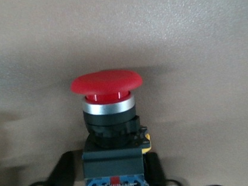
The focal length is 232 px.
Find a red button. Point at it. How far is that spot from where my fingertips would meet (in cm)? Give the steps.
Where the fingertips would meet: pixel (109, 164), depth ≈ 16.4 cm
Red button: pixel (107, 85), depth ≈ 12.3 cm
Ahead = object depth - fingertip depth = 12.3 - 16.4 = -4.1 cm
Right of the fingertips ≈ 0.2 cm
Down from the fingertips ≈ -5.7 cm
Total distance = sqrt(ahead^2 + right^2 + down^2) = sqrt((-4.1)^2 + 0.2^2 + (-5.7)^2) = 7.0 cm
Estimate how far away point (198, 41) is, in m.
0.143
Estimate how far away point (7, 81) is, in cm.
14.7
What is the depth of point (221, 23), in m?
0.141
